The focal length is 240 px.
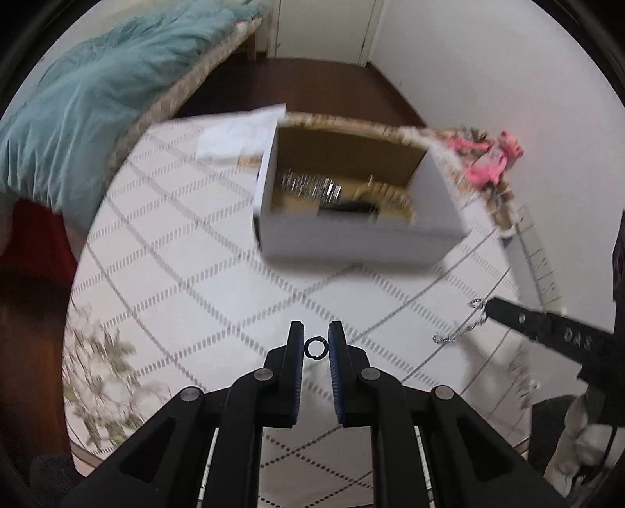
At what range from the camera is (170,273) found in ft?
0.65

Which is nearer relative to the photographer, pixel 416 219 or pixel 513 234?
pixel 416 219

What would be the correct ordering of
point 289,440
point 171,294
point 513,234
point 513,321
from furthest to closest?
point 513,234 → point 171,294 → point 289,440 → point 513,321

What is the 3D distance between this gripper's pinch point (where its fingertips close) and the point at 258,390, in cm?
6.7

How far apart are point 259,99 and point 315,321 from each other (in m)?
1.41

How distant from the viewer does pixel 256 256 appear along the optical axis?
0.22 meters

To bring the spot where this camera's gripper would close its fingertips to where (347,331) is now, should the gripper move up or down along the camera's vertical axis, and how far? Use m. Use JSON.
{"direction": "down", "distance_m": 0.022}

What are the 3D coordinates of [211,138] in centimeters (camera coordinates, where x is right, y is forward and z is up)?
(-14.2, 27.7, 17.6)

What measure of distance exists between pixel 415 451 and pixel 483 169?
909 mm

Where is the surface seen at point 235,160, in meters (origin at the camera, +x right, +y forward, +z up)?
(-0.099, 0.269, 0.132)

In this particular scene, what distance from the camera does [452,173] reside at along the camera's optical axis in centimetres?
33.0

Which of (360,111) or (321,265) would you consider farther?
(360,111)

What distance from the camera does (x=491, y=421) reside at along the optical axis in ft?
0.56

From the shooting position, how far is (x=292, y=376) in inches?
2.97

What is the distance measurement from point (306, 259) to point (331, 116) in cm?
120.8

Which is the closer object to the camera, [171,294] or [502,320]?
[502,320]

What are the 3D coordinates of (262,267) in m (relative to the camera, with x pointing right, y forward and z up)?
(-0.047, 0.214, -0.001)

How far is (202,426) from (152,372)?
0.514 feet

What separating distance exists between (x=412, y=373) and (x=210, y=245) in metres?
0.22

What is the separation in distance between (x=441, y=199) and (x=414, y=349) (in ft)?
0.50

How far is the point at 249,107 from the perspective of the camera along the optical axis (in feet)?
3.52

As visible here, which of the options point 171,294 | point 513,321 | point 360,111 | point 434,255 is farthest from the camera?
point 360,111

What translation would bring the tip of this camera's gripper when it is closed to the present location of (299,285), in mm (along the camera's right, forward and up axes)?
(-13, 81, 18)

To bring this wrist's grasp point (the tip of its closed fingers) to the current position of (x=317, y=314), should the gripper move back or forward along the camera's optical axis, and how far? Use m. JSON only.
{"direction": "forward", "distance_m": 0.072}

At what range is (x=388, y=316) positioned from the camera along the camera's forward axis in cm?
21.0

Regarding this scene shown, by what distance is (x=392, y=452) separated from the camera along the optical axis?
0.133ft

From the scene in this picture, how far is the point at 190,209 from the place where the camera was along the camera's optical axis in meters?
0.23
